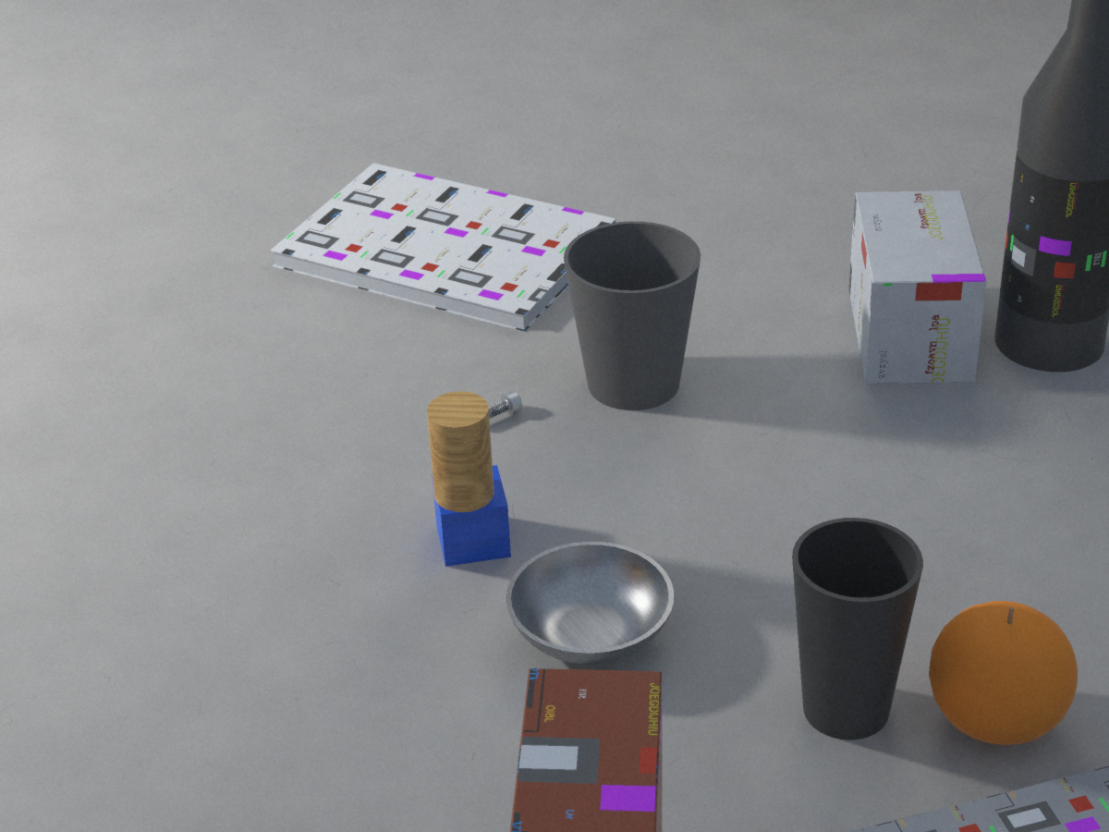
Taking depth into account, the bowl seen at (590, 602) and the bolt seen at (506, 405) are 0.2 metres apart.
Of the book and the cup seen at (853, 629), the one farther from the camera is the book.
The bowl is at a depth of 1.2 metres.
